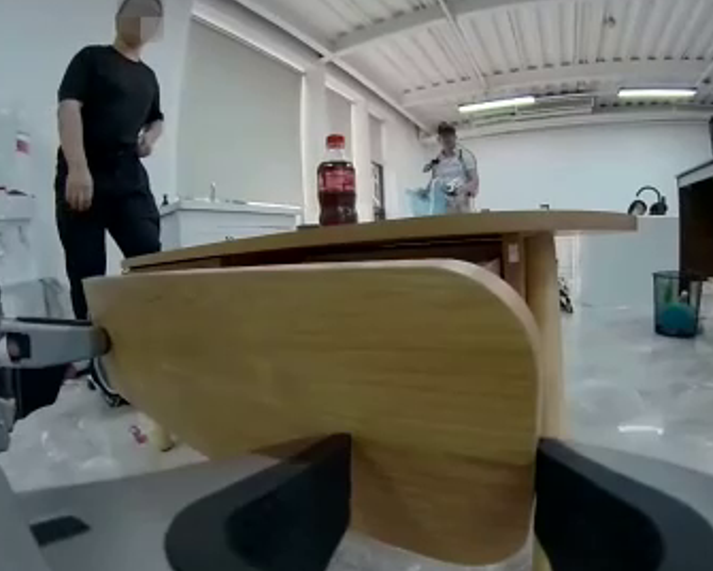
checking depth order, the spot at pixel (420, 107) or the spot at pixel (699, 45) nearer the camera? The spot at pixel (699, 45).
How far off is the spot at pixel (533, 214) from whoever took this picture in feet? Approx. 0.7 feet.
How much distance separates the camera from the spot at pixel (405, 11) in feet? Approx. 9.4 feet.
how far is it the spot at pixel (420, 107) to the spot at pixel (292, 43)
Report lengths in feet. Approx. 9.1 feet.
I want to know how far the spot at pixel (501, 141) is from the camera. Report lengths in feet. Approx. 17.2 feet.
What distance is the spot at pixel (290, 50) from the camera at in feet? Approx. 10.4 feet.
depth of the spot at pixel (292, 43)
Report lengths in feet. Approx. 10.5 feet.
Let me check the distance from the spot at pixel (501, 141) to the spot at pixel (533, 214). Report lengths in feet. Approx. 20.4 feet.
